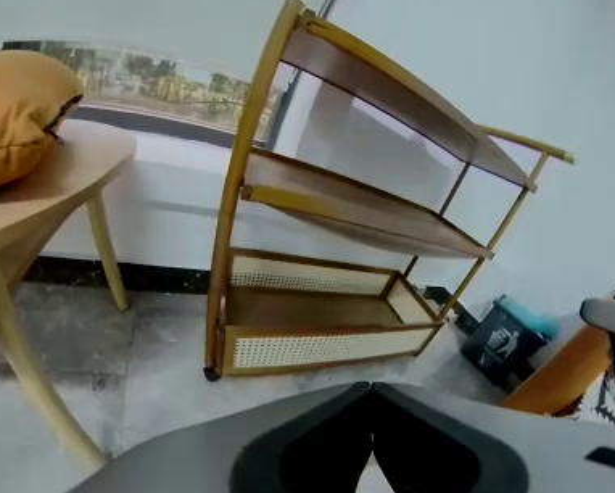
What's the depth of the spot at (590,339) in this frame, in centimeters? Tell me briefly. Along the camera's viewing axis, the spot at (590,339) is 23.8 cm out.
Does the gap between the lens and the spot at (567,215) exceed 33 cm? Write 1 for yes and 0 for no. 1
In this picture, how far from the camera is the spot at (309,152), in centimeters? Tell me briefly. The z-distance from the camera to the spot at (309,152) is 57.1 cm.
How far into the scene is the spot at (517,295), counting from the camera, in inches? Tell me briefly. From the viewpoint of this photo, the spot at (517,295) is 29.6 in away.
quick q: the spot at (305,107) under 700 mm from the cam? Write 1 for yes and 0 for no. 1
